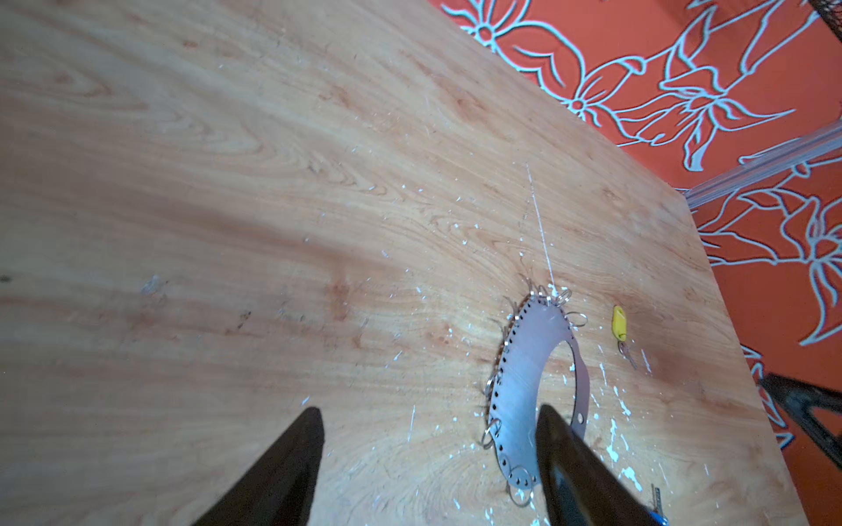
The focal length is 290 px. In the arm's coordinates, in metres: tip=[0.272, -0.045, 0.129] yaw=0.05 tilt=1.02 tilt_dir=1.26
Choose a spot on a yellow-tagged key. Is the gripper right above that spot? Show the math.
Yellow-tagged key: pixel (618, 322)
Spot straight below the gripper: (331, 416)
Gap right in the picture: about 0.354 m
Gap up in the picture: about 0.095 m
Picture right, in the arm's axes = (cos(yaw), sin(yaw)) = (cos(0.05), sin(0.05)) = (0.999, 0.050)
Picture up, in the arm's axes = (-sin(yaw), cos(yaw)) = (-0.050, 0.999)
Move = gap right * picture right + gap up * picture up = 0.354 * (0.999, 0.050) + 0.095 * (-0.050, 0.999) = (0.349, 0.113) m
Goal = tip + move = (0.272, -0.045) + (0.349, 0.113) = (0.621, 0.068) m
Length of the move = sqrt(0.349^2 + 0.113^2) = 0.367 m
Lined up (within 0.02 m)? 0.367 >= 0.02, so no
